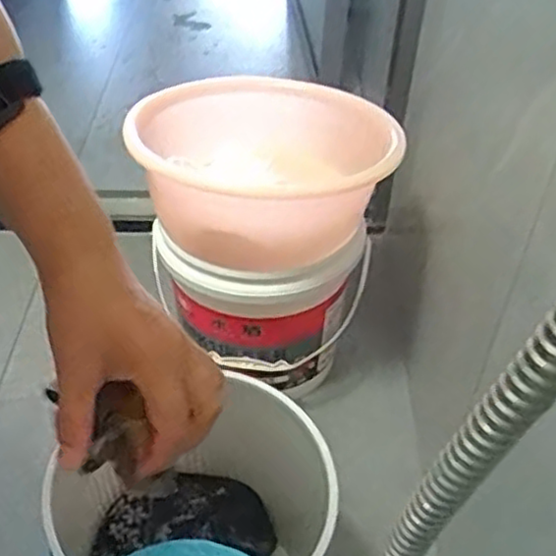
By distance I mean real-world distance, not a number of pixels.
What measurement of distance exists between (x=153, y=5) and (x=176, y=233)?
1.561m

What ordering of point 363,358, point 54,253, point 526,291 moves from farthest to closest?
point 363,358
point 526,291
point 54,253

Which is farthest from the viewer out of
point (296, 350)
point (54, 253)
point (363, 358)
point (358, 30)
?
point (358, 30)

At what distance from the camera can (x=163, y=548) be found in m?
0.446

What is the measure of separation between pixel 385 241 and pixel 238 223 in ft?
1.871

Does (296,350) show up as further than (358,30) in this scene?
No

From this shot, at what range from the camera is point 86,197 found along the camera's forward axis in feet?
1.287

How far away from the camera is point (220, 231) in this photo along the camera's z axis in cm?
78.9

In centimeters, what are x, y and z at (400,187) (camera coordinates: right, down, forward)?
(19.4, -14.9, 120.6)

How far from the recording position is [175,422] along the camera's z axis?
0.386 m

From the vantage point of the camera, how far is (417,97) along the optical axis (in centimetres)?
104.1

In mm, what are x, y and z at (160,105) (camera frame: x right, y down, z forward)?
(-148, -217, 885)

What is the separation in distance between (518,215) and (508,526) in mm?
257

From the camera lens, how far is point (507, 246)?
66.0cm

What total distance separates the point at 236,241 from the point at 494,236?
0.264 m

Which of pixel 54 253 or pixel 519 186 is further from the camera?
pixel 519 186

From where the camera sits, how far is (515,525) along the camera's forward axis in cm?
60.4

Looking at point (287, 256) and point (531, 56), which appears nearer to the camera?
point (531, 56)

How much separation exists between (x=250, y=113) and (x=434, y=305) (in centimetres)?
34.2

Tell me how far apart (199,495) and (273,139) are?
0.457 m

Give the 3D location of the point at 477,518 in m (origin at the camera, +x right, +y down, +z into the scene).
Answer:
(0.173, 0.211, 0.661)

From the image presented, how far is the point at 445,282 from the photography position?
910 mm

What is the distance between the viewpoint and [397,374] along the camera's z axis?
103.7 cm
